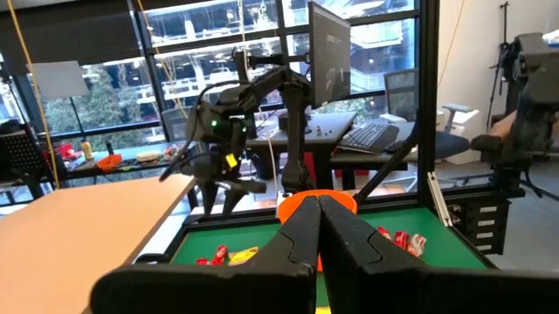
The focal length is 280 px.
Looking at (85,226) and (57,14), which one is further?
(57,14)

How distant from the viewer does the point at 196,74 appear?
127.89 inches

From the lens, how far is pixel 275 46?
3.327 meters

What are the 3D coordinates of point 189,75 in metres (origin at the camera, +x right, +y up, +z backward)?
(-1.061, 0.972, -3.248)

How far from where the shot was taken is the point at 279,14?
10.567 ft

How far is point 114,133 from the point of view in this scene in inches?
132.24

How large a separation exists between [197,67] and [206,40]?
313 mm

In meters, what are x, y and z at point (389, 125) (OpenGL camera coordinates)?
(0.557, 0.180, -1.470)

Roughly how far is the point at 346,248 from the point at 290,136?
2.436 feet

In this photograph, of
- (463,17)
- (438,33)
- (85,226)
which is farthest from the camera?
(463,17)

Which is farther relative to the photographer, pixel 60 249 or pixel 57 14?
pixel 57 14

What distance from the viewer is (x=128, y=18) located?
3.032 meters

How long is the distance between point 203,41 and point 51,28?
5.282 ft

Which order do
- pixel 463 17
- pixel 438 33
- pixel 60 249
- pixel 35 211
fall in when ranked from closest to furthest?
1. pixel 438 33
2. pixel 60 249
3. pixel 35 211
4. pixel 463 17

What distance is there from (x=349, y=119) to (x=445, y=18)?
7.809 feet

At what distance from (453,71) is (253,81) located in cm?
330.1

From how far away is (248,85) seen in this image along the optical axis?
59.6 centimetres

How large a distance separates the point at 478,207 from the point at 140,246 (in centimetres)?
97.3

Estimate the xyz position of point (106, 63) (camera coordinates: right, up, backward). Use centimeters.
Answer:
(-197.3, 108.4, -314.1)

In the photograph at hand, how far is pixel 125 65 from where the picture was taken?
316.5 centimetres

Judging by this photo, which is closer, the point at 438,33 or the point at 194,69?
the point at 438,33

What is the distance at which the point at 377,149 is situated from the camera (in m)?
1.125

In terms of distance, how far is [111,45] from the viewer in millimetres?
3091
